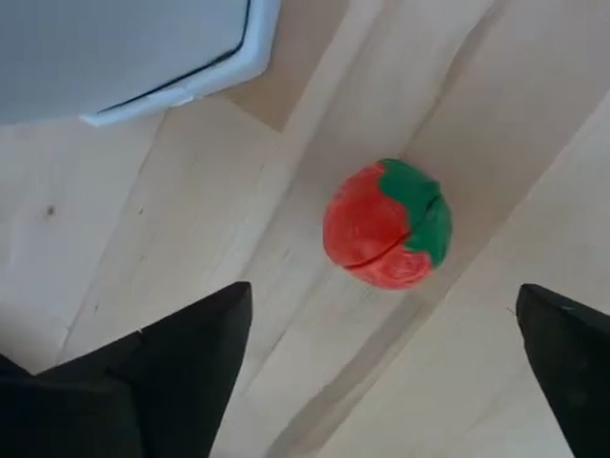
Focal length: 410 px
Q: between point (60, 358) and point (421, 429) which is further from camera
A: Point (60, 358).
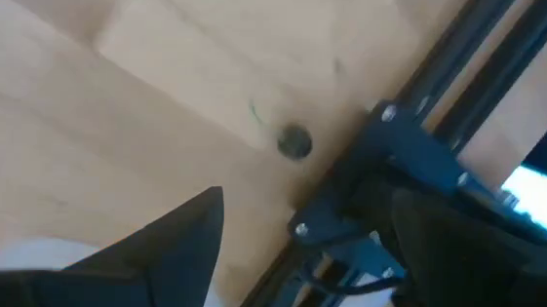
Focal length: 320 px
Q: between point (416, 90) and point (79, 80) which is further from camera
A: Point (416, 90).
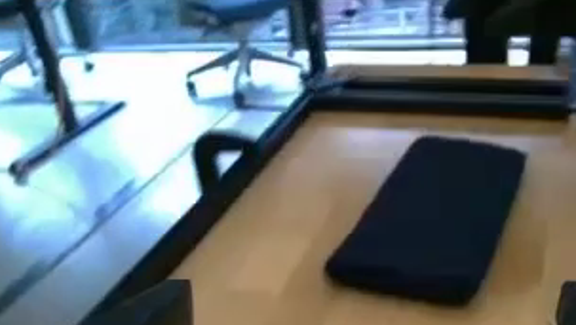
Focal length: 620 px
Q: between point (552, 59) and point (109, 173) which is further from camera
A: Point (109, 173).
